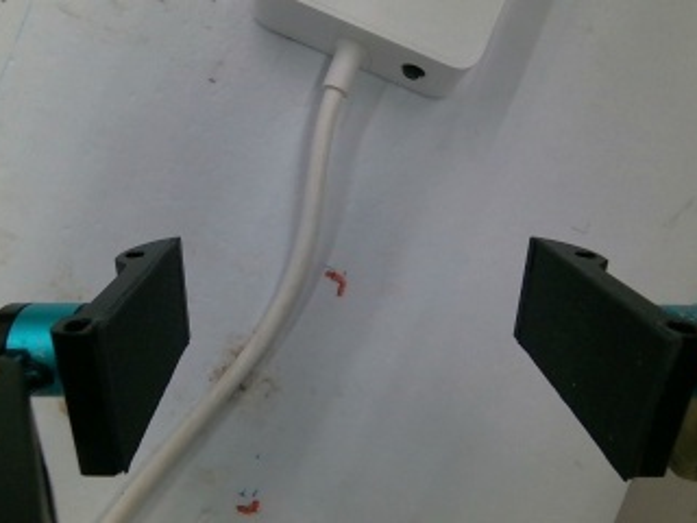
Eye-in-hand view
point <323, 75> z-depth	0.19 meters
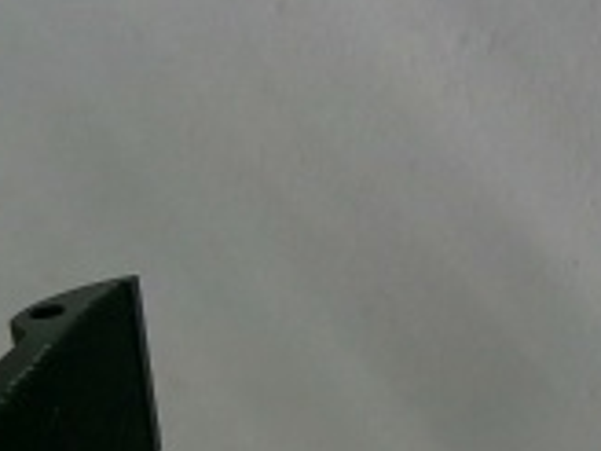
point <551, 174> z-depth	0.17 meters
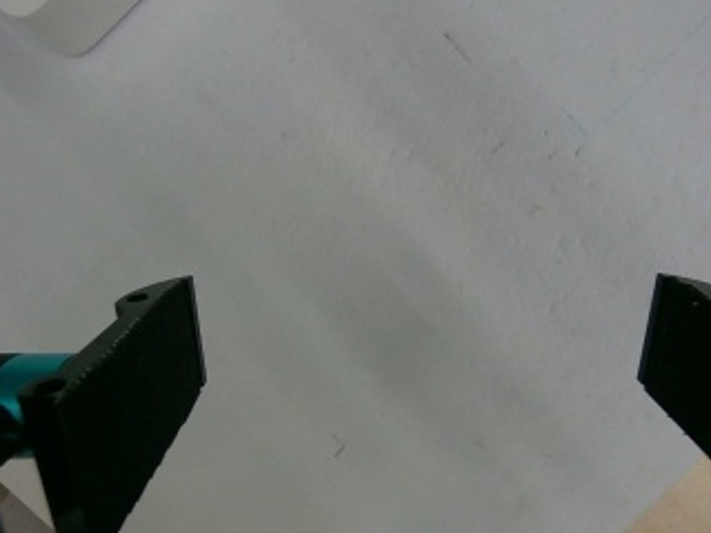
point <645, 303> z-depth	0.18 meters
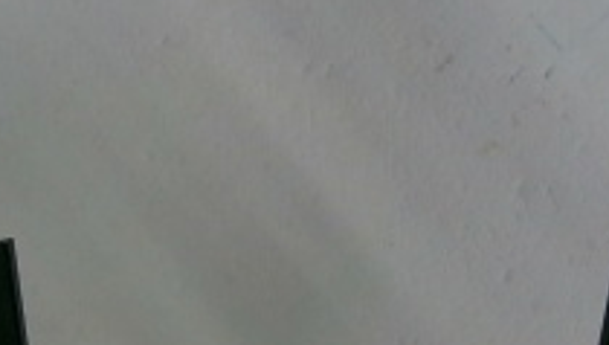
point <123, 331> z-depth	0.18 meters
